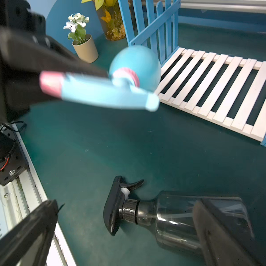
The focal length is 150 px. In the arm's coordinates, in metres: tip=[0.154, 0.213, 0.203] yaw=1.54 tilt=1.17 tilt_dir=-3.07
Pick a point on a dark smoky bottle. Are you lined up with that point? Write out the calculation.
Dark smoky bottle: at (181, 220)
Going straight down, the gripper lands at: (152, 240)
Offset right in the image ≈ 0.044 m
Offset up in the image ≈ 0.013 m
Image right, in the arm's axes = (cos(yaw), sin(yaw)) = (cos(1.54), sin(1.54)) = (0.031, 1.000)
Image up, in the arm's axes = (-sin(yaw), cos(yaw)) = (-1.000, 0.031)
Move = offset right * image right + offset up * image up = 0.044 * (0.031, 1.000) + 0.013 * (-1.000, 0.031) = (-0.012, 0.044) m
New position = tip + move = (0.154, 0.213) + (-0.012, 0.044) = (0.142, 0.257) m
Length of the move = sqrt((-0.012)^2 + 0.044^2) = 0.046 m
Lined up (within 0.02 m)? 0.046 >= 0.02, so no
